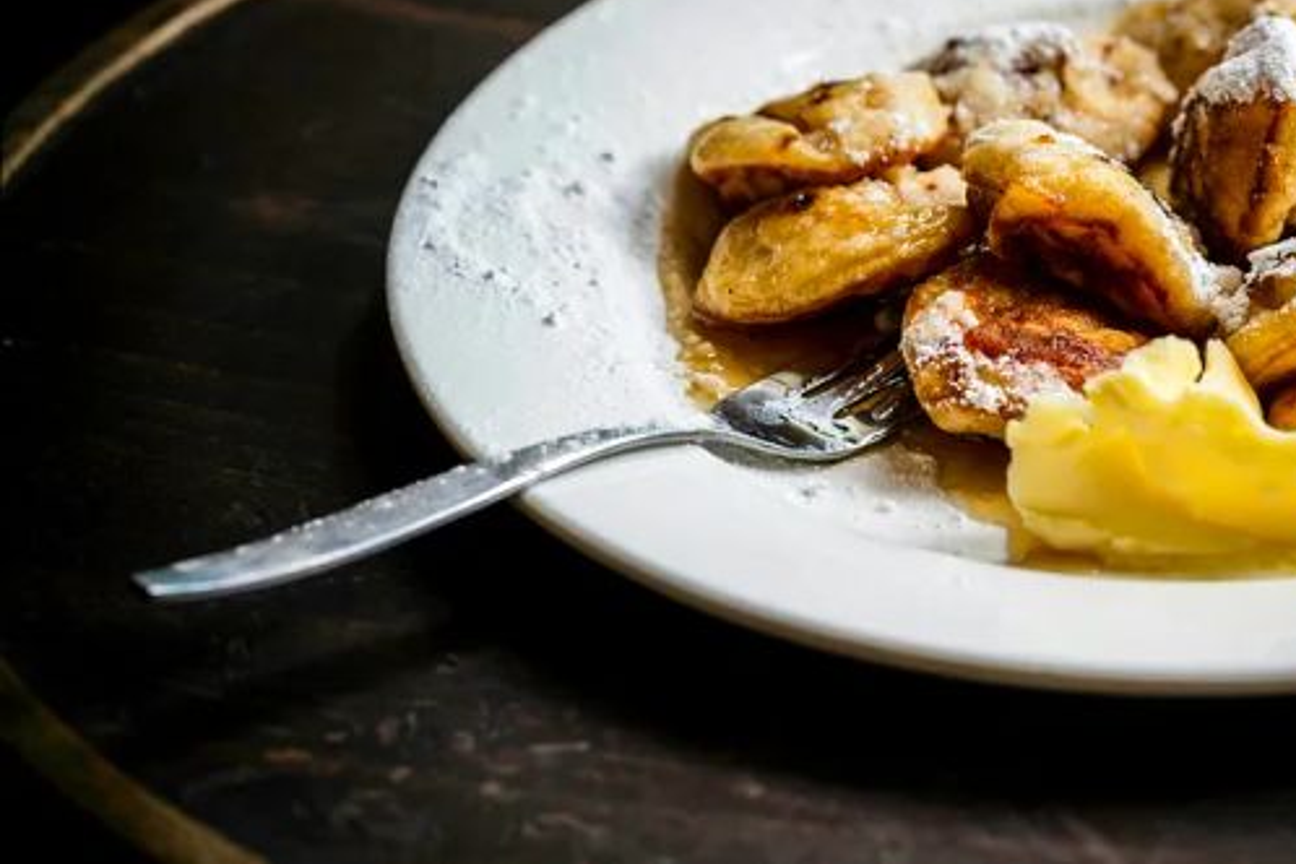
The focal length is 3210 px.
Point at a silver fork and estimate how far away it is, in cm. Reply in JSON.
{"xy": [469, 487], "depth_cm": 52.3}
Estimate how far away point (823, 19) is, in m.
0.717
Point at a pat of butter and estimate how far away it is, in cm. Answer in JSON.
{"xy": [1195, 469], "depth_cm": 53.2}
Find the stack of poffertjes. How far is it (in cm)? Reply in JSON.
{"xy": [1253, 206], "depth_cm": 60.5}
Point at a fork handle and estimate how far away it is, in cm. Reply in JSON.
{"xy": [399, 516], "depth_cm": 51.6}
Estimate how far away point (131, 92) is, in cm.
72.0
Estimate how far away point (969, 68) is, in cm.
65.9
